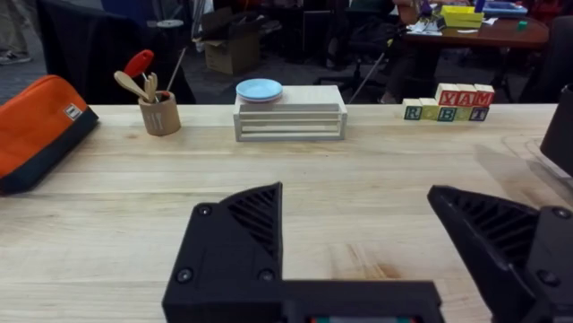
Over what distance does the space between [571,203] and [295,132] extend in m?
0.394

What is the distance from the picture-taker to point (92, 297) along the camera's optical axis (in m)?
0.320

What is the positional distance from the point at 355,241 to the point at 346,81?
8.339 feet

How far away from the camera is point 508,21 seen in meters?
1.690

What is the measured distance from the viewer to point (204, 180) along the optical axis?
467mm

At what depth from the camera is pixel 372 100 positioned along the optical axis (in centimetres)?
257.5

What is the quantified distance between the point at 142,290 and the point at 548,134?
0.546 m

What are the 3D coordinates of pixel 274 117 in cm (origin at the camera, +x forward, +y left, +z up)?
(53.7, 1.6, 7.7)

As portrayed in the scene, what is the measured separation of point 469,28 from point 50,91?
170.1 cm

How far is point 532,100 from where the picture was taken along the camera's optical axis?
1401 mm

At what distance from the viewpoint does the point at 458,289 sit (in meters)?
0.328

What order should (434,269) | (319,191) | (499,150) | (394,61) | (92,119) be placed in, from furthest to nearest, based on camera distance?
(394,61) → (92,119) → (499,150) → (319,191) → (434,269)

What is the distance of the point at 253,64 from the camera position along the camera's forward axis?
3314mm

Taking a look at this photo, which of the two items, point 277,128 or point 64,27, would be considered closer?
point 277,128

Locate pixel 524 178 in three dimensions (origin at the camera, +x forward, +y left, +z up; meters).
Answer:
(0.474, -0.349, -0.019)

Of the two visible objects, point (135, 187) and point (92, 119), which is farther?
point (92, 119)

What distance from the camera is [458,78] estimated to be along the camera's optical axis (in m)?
2.909

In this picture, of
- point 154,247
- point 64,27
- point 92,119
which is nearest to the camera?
point 154,247

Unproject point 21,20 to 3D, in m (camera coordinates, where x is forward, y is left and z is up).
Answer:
(3.065, 2.471, 1.356)

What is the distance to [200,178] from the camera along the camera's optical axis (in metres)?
0.470

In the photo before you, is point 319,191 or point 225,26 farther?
point 225,26

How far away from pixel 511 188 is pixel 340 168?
0.236m

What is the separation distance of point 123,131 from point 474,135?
618mm
